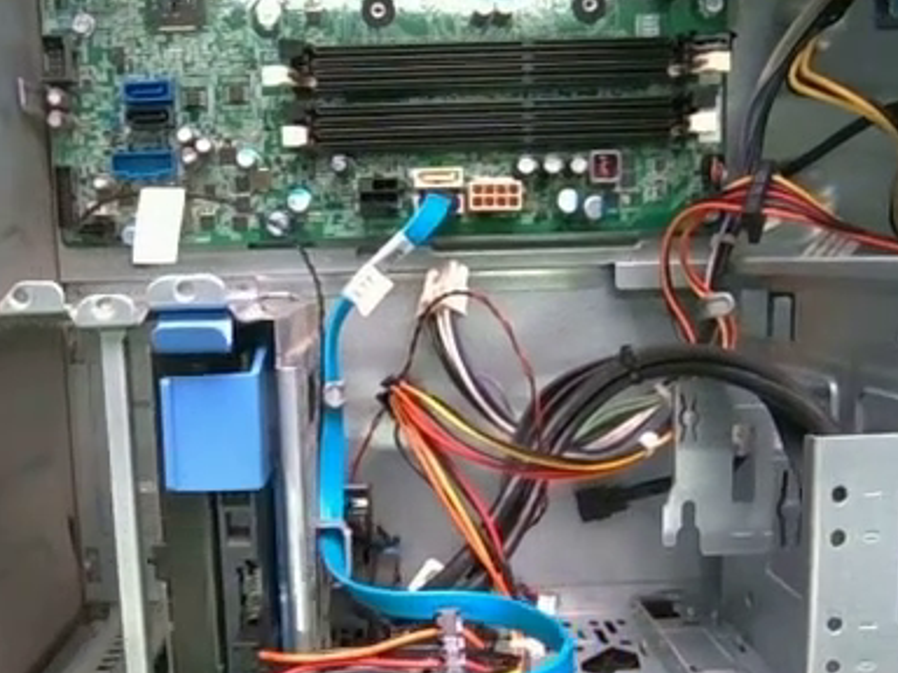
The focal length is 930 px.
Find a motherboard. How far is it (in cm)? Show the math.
Location: (321, 19)
Endpoints: (45, 32), (726, 32)
Span in the image = 726 - 45 = 681 px
True span ≈ 24.2 cm
Distance = focal length × true span / span in the image = 930 × 24.2 / 681 = 33.0 cm
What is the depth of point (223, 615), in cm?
21.6
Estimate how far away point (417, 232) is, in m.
0.288
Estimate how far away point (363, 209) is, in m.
0.335
